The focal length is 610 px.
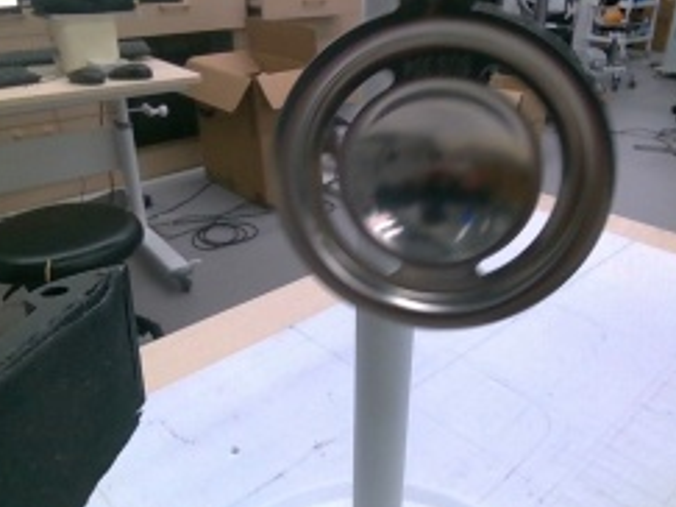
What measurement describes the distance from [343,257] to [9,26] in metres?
2.209

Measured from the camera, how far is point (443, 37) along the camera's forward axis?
12.9 centimetres

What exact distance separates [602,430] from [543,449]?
1.96 inches

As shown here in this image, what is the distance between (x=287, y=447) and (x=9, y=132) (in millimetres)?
1771

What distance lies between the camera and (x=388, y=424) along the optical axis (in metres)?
0.202

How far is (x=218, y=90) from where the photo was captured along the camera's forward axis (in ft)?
7.533

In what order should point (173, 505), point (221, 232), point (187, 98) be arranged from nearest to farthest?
point (173, 505) → point (221, 232) → point (187, 98)

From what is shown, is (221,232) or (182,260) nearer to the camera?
(182,260)

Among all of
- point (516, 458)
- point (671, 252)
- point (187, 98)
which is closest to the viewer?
point (516, 458)

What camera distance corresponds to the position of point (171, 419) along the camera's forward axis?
0.430 meters

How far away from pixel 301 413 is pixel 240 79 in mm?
1968

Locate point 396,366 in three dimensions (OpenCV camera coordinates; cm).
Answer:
(1.9, 3.6, 19.4)

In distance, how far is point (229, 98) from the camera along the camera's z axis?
2.258 meters

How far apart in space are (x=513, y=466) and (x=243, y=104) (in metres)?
2.108

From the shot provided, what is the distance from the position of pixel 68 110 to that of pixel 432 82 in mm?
2024

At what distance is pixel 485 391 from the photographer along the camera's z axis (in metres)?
0.452

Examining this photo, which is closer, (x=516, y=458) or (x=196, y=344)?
(x=516, y=458)

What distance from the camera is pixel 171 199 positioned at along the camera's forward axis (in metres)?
2.551

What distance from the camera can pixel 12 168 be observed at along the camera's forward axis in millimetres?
1827

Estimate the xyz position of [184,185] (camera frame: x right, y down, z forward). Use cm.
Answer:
(-66.6, -29.9, 268.7)

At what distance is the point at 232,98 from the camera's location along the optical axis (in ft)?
7.372

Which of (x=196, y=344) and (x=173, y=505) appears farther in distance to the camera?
(x=196, y=344)

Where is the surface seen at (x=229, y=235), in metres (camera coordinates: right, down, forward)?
(-0.392, -0.066, 2.230)
